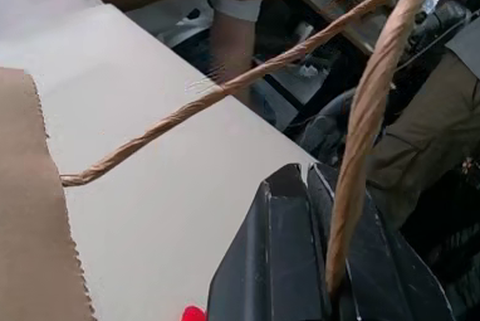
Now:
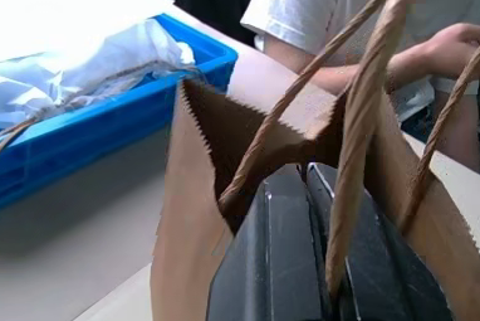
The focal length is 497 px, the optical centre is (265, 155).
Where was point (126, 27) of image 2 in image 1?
out of view
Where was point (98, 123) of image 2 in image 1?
out of view
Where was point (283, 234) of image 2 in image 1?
on the gripper
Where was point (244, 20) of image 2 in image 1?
out of view
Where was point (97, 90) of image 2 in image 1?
out of view
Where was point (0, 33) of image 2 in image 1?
out of view
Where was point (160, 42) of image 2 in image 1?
out of view
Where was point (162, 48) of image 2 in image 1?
out of view
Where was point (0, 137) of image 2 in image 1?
out of view
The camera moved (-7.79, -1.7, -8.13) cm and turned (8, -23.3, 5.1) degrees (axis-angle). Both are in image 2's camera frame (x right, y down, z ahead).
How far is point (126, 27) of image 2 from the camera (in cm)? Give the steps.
Match in image 1: out of view, so can't triangulate
Depth by eye: about 42.2 cm
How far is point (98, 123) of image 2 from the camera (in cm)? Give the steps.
Match in image 1: out of view, so can't triangulate
Depth by eye: about 37.2 cm
